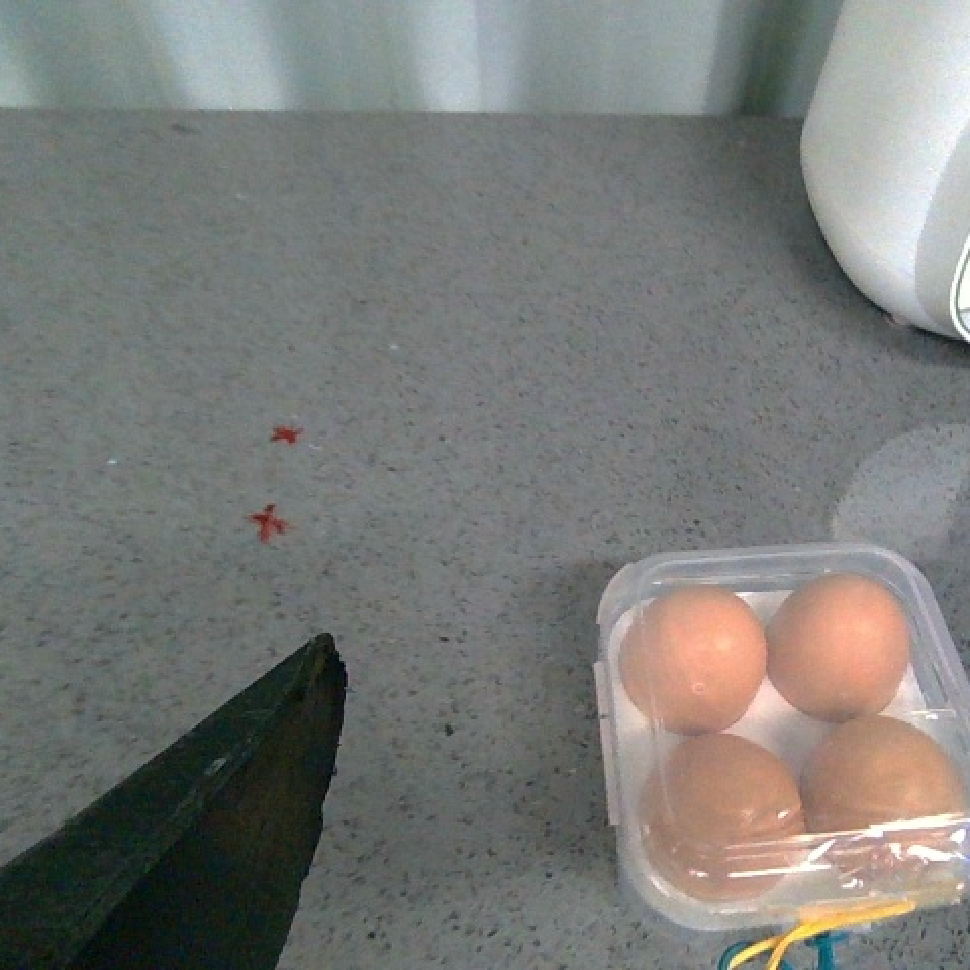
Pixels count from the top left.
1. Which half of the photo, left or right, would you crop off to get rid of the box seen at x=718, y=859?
right
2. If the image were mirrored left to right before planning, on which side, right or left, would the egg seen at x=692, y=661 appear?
left
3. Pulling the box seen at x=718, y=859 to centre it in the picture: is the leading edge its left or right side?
left
